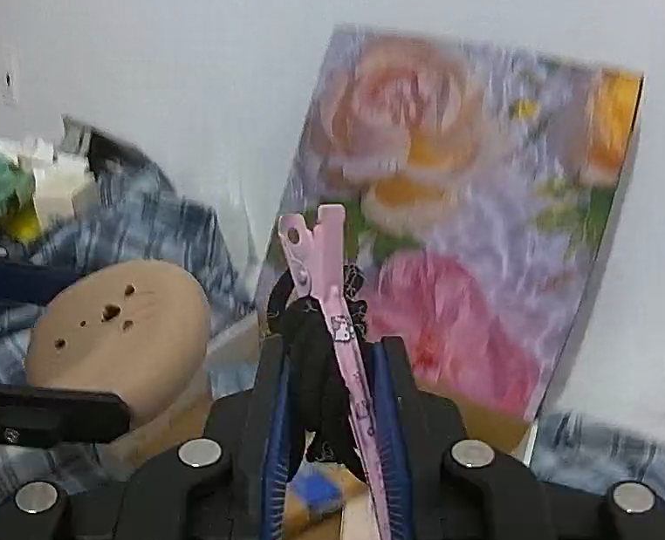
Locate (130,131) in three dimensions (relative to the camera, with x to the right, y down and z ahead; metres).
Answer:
(-0.290, -0.194, 0.715)

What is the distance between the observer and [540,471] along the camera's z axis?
0.317 meters

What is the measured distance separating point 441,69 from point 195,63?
0.340 meters

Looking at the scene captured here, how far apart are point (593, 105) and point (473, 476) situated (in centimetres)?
36.0

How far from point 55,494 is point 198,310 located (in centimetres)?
10.2

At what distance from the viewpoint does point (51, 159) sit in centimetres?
60.9

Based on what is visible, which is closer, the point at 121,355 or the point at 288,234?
the point at 288,234

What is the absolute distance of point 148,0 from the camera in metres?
0.639

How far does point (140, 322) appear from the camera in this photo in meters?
0.161

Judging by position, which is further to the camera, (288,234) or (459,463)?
(288,234)

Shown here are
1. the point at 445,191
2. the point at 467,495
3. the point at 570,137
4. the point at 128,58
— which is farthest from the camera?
the point at 128,58

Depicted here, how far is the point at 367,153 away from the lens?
1.502 feet

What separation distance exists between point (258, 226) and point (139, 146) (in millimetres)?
239

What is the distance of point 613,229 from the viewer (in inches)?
16.27

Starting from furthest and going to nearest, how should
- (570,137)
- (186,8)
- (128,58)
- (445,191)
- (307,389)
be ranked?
(128,58)
(186,8)
(445,191)
(570,137)
(307,389)

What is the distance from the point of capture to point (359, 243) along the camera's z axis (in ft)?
1.501

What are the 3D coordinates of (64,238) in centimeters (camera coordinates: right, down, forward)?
(-25.6, -2.5, 46.9)

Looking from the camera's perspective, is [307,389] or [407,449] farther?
[307,389]

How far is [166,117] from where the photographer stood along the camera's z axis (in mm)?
668

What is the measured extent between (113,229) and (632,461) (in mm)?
488

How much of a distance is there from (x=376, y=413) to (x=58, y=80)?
91.7 cm

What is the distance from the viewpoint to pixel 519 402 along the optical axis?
37.3cm

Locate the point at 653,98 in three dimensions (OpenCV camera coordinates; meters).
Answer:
(0.263, -0.133, 0.366)
